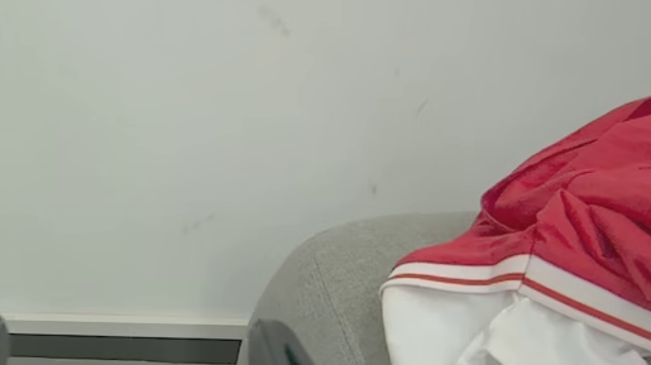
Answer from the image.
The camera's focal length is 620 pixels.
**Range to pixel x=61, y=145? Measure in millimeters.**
The depth is 652 millimetres.

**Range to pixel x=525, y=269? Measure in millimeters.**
The depth is 322 millimetres.

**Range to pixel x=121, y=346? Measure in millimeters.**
The depth is 761 millimetres.

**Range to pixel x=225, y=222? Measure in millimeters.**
The depth is 729 millimetres.

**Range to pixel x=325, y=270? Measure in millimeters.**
The depth is 433 millimetres.

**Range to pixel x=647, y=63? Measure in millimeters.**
The depth is 754 millimetres.

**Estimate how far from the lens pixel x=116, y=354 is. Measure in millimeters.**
Depth: 764 millimetres.

